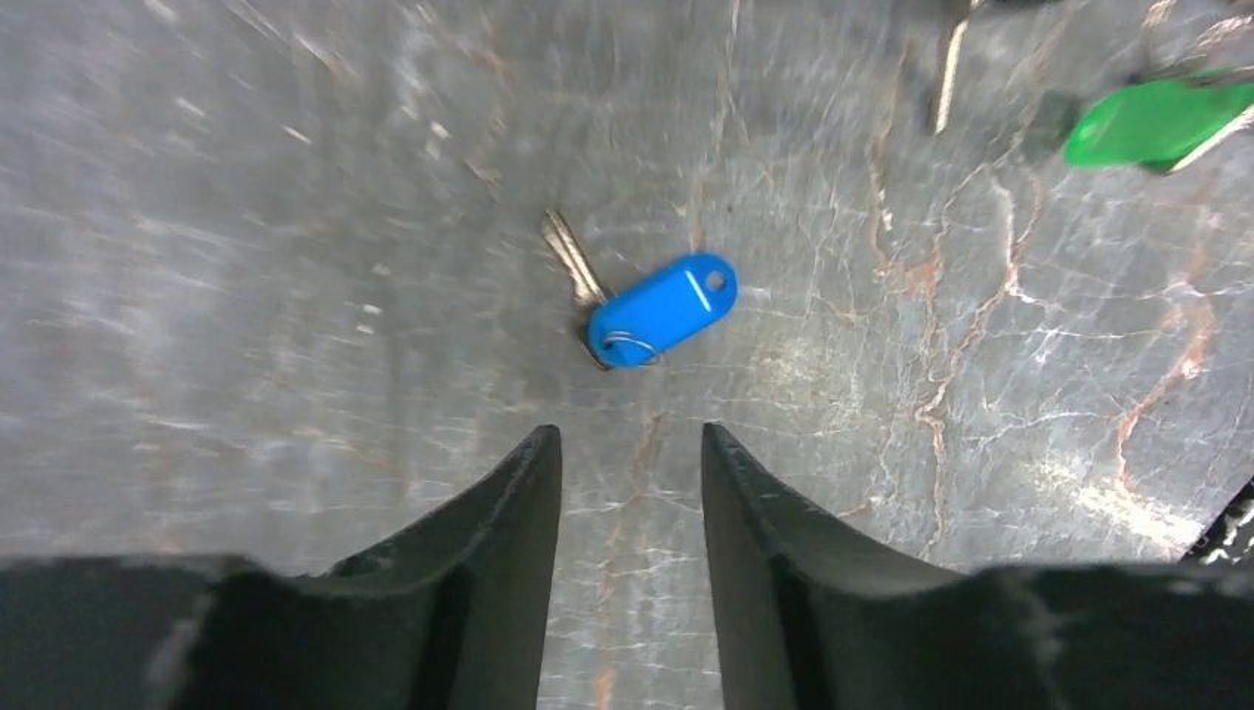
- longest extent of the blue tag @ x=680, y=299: 0.050 meters
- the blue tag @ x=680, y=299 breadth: 0.022 meters
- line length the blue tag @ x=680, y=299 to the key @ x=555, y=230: 0.044 meters
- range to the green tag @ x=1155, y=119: 0.166 meters
